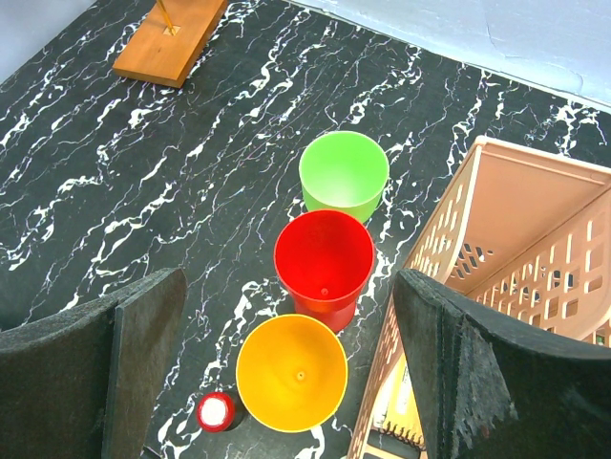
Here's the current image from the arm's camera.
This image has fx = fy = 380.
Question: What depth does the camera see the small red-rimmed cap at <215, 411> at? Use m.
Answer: It's 0.347 m away.

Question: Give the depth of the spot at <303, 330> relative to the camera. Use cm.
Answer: About 31.5 cm from the camera.

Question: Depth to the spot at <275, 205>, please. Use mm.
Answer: Roughly 518 mm from the viewpoint.

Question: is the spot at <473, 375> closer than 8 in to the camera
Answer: Yes

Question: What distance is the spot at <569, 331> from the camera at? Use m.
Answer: It's about 0.214 m away.

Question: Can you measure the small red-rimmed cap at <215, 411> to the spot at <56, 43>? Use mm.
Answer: Estimated: 701 mm.

